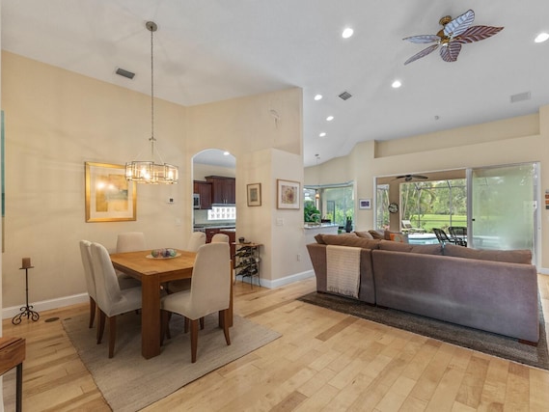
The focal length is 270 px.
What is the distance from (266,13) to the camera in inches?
116

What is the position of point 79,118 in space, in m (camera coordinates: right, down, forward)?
(-2.85, -1.29, 3.99)

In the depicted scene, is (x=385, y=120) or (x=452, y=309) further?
(x=385, y=120)

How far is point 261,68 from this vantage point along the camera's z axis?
4038mm

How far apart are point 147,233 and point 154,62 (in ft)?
8.95

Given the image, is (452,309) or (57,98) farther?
(57,98)

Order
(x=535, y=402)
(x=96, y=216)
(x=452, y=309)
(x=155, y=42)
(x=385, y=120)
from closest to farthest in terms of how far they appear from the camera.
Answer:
(x=535, y=402) → (x=452, y=309) → (x=155, y=42) → (x=96, y=216) → (x=385, y=120)

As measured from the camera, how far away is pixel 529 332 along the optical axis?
245cm

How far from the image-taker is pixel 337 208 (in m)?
11.5

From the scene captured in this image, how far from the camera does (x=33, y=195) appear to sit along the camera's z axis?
360 centimetres

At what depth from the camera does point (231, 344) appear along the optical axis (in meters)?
2.61

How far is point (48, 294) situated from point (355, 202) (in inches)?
280

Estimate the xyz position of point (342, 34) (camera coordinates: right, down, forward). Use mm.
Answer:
(857, -2166, 3338)

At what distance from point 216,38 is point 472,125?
6.09 metres

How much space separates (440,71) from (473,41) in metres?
1.08

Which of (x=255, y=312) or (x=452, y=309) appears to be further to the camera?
(x=255, y=312)

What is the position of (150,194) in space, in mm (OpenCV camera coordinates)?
(-2178, -204, 4753)

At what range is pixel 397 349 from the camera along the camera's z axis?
8.13 ft

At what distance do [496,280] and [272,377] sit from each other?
2318 millimetres

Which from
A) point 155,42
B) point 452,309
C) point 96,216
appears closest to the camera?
point 452,309

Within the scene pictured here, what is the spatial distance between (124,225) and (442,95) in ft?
20.2

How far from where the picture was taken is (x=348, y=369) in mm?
2204

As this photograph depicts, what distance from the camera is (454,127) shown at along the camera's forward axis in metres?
6.38
